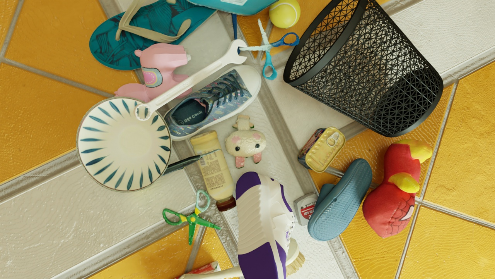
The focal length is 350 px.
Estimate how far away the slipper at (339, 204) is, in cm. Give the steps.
Edges: (360, 158), (317, 240)
Physical span across the line of sight ≈ 20.0 cm
Span in pixels = √((360 − 317)² + (240 − 158)²) = 93 px
Depth = focal length × physical span ÷ span in pixels = 350 × 20.0 ÷ 93 = 75.3 cm
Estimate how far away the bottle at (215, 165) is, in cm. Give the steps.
Edges: (202, 133), (227, 210)
Physical span across the line of sight ≈ 16.5 cm
Span in pixels = √((227 − 202)² + (210 − 133)²) = 81 px
Depth = focal length × physical span ÷ span in pixels = 350 × 16.5 ÷ 81 = 71.3 cm
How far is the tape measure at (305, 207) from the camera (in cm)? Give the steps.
Edges: (311, 192), (301, 225)
Physical span across the line of sight ≈ 7.5 cm
Span in pixels = √((311 − 301)² + (225 − 192)²) = 34 px
Depth = focal length × physical span ÷ span in pixels = 350 × 7.5 ÷ 34 = 77.2 cm
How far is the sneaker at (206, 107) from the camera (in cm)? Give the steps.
Edges: (170, 133), (259, 74)
Physical span across the line of sight ≈ 21.0 cm
Span in pixels = √((259 − 170)² + (133 − 74)²) = 107 px
Depth = focal length × physical span ÷ span in pixels = 350 × 21.0 ÷ 107 = 68.7 cm
